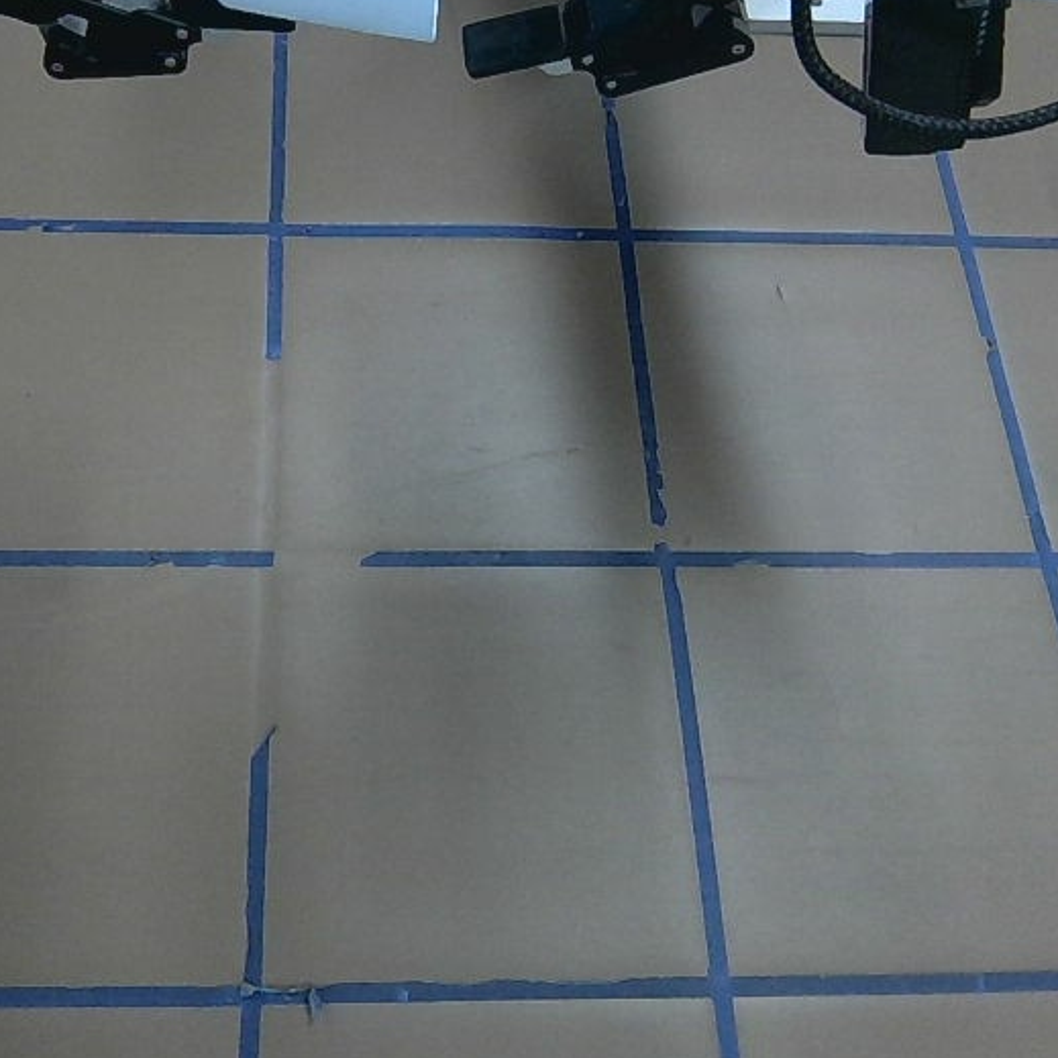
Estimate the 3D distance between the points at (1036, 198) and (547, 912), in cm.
60.7
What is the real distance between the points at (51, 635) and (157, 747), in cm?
9.2
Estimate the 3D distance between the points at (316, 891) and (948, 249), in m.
0.604
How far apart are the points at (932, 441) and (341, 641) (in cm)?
40.2
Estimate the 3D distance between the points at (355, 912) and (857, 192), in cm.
59.6
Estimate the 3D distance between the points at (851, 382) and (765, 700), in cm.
22.8
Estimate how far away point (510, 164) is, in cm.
100.4
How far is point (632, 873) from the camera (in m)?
0.770
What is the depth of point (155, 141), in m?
0.998
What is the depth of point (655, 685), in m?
0.826
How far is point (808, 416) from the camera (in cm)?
91.3
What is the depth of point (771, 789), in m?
0.797
